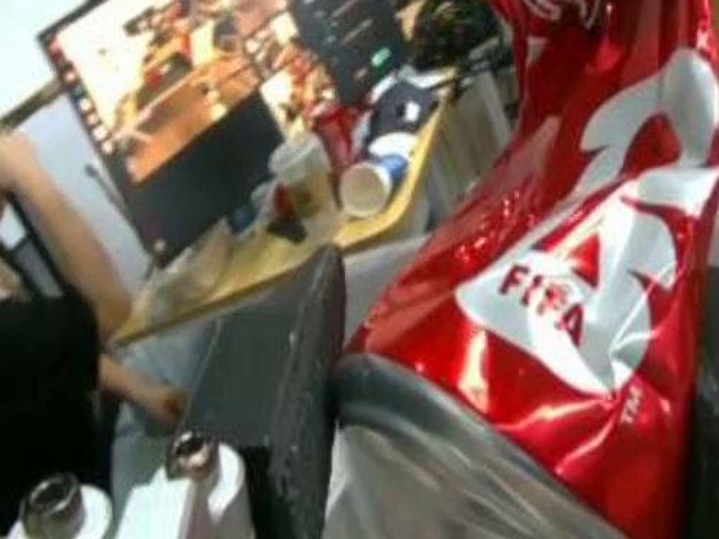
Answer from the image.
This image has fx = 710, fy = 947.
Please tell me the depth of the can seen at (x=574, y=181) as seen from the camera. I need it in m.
0.10m, roughly.
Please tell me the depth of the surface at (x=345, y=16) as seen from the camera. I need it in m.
1.40m, roughly.
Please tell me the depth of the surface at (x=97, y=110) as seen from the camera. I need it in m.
1.21m, roughly.
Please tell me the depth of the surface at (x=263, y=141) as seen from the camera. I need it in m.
1.33m, roughly.
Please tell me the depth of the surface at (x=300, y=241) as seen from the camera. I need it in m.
1.33m, roughly.
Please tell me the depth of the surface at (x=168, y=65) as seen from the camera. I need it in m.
1.26m, roughly.
